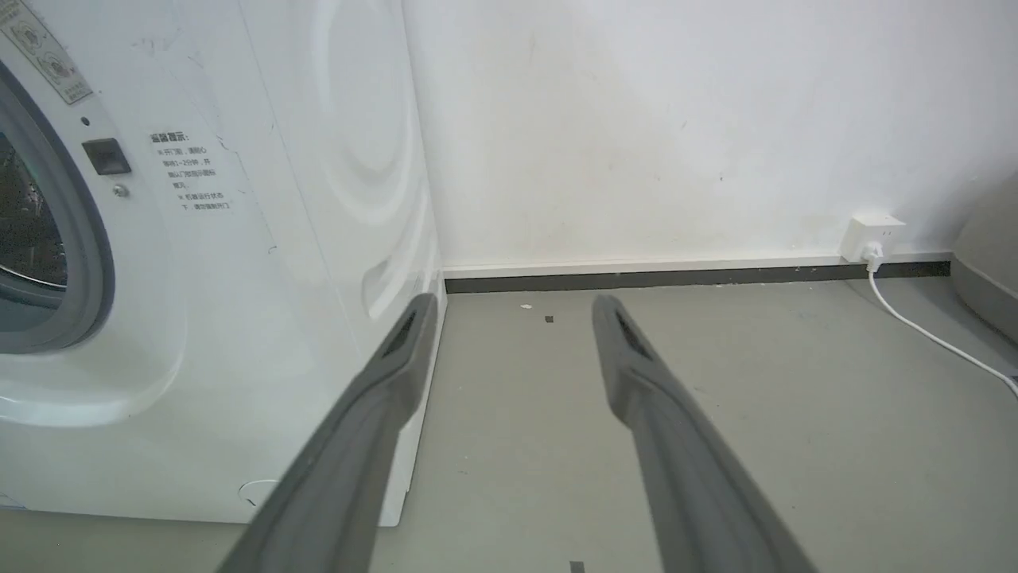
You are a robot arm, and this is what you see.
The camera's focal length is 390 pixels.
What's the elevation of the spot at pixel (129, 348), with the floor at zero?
31.9 cm.
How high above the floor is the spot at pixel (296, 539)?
48.8 cm.
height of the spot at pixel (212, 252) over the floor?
42.3 cm.
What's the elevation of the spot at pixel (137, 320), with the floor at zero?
35.0 cm.
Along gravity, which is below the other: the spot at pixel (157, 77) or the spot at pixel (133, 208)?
The spot at pixel (133, 208).
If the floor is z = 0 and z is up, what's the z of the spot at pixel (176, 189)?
46.6 cm.
